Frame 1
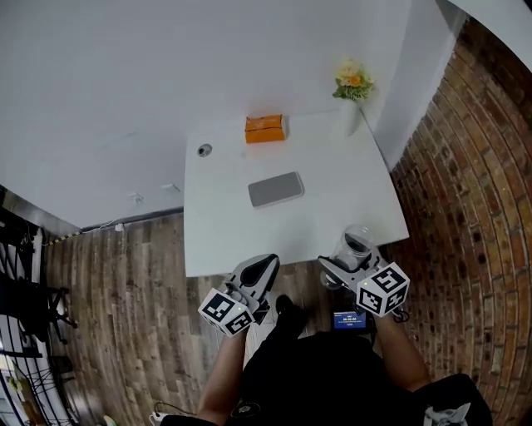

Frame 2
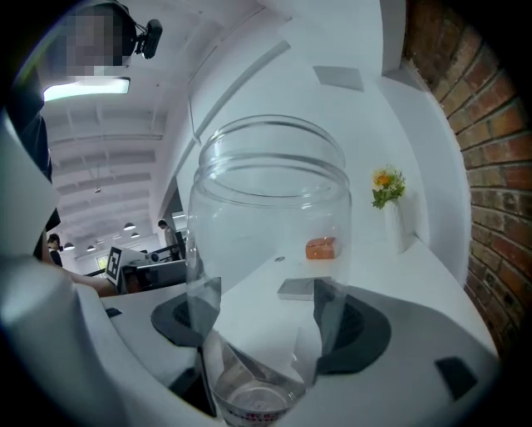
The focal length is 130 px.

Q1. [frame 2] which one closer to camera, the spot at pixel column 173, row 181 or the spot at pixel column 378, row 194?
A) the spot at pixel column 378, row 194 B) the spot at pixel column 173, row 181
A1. A

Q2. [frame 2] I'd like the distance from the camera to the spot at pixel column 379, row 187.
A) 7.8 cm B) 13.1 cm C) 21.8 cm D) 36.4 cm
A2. D

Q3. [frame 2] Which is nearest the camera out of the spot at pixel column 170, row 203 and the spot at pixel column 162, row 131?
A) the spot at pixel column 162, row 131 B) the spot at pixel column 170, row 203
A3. A

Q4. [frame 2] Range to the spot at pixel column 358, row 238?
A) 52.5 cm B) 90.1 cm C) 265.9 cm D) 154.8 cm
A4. A

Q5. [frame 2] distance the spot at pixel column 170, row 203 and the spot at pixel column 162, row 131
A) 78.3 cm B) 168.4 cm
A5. B

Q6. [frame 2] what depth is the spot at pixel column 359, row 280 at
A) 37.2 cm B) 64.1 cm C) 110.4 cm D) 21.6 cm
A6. A

